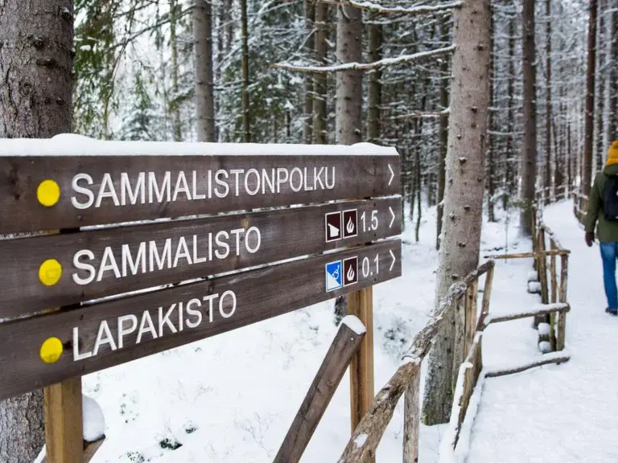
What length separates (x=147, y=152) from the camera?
6.28 ft

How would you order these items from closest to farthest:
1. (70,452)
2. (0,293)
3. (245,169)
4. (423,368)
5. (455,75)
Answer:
(0,293) < (70,452) < (245,169) < (455,75) < (423,368)

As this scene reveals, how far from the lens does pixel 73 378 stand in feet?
5.84

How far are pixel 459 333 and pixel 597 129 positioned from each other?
26748 millimetres

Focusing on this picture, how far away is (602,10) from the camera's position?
22.3 meters

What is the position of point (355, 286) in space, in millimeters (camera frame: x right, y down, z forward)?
(275, 324, 2947)

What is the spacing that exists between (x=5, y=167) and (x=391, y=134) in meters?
17.5

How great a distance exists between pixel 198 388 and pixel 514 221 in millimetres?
17509

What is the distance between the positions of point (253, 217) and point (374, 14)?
7.87 m

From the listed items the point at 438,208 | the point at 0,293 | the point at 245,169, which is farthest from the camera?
the point at 438,208

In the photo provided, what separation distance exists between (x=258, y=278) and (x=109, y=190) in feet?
2.58

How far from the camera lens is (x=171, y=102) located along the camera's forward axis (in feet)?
30.4

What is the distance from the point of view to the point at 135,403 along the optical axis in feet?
18.9

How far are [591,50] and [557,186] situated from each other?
12.4 metres

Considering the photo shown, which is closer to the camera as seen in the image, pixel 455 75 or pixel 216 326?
pixel 216 326

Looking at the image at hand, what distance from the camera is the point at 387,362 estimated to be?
23.7 ft

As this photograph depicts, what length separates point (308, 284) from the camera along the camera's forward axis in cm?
262

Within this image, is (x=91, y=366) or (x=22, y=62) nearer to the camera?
(x=91, y=366)

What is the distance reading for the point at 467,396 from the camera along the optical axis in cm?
395

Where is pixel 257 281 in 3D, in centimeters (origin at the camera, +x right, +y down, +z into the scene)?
(-23, 23, 234)

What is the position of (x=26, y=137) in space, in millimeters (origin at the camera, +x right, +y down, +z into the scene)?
(-1653, -557, 3103)

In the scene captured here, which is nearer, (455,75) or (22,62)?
(22,62)

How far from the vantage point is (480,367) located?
4886 mm
